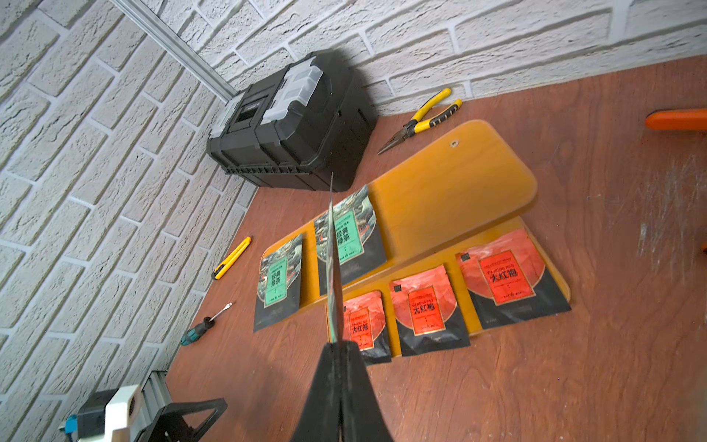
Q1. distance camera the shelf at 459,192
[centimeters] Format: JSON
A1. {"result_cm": 20.8}

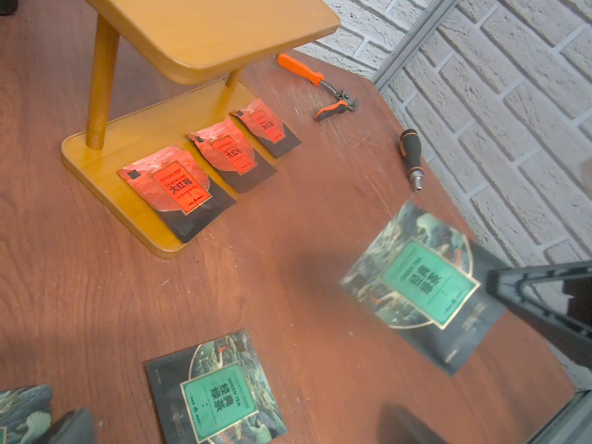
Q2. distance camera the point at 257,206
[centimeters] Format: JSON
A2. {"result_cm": 35.8}

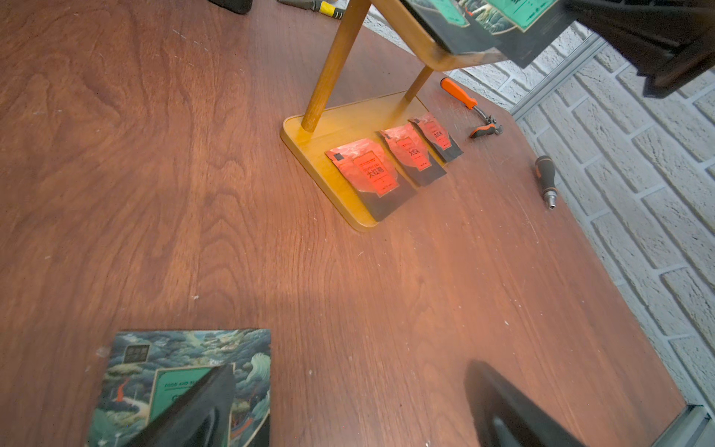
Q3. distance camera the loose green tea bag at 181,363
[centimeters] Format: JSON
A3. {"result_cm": 13.8}

